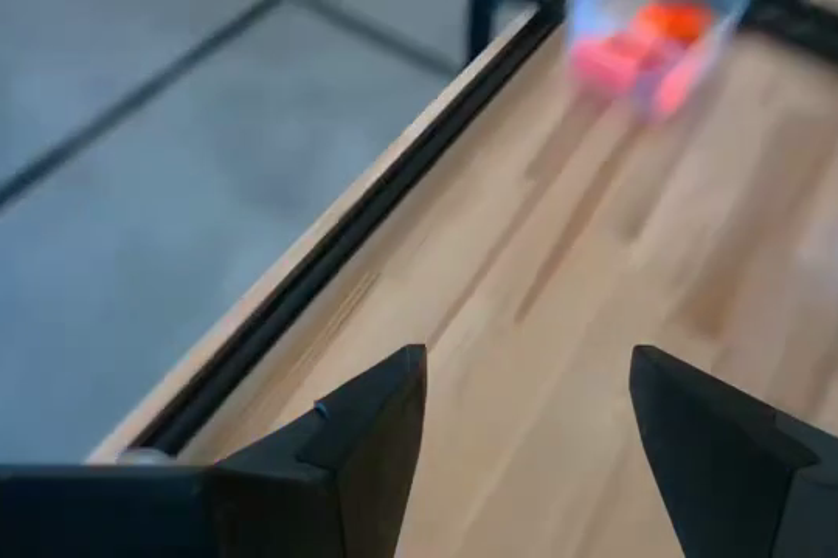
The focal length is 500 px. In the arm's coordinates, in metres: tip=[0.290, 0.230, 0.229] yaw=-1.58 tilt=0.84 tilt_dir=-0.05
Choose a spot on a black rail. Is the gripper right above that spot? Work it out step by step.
Black rail: pixel (349, 250)
Where the gripper would land: (490, 491)
Gap right in the image: about -0.113 m
Gap up in the image: about 0.175 m
Image right, in the arm's axes = (cos(yaw), sin(yaw)) = (cos(-1.58), sin(-1.58)) = (-0.009, -1.000)
Image up, in the arm's axes = (-sin(yaw), cos(yaw)) = (1.000, -0.009)
Move = gap right * image right + gap up * image up = -0.113 * (-0.009, -1.000) + 0.175 * (1.000, -0.009) = (0.176, 0.111) m
New position = tip + move = (0.290, 0.230) + (0.176, 0.111) = (0.466, 0.341) m
Length of the move = sqrt(0.176^2 + 0.111^2) = 0.208 m
Lined up (within 0.02 m)? 0.208 >= 0.02, so no
